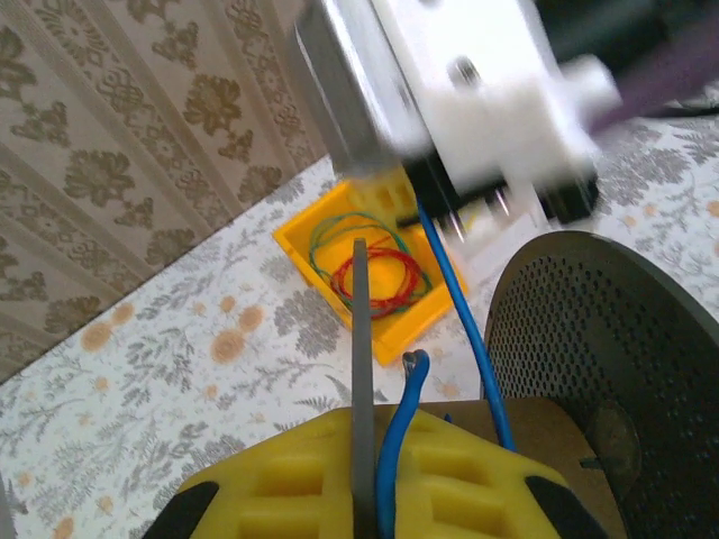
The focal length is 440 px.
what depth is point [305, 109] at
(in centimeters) 55.5cm.
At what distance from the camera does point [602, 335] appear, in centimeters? 11.4cm.
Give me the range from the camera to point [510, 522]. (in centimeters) 5.7cm.
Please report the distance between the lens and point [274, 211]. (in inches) 23.4in.
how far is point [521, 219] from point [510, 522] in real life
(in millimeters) 451mm.
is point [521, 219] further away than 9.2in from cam Yes.
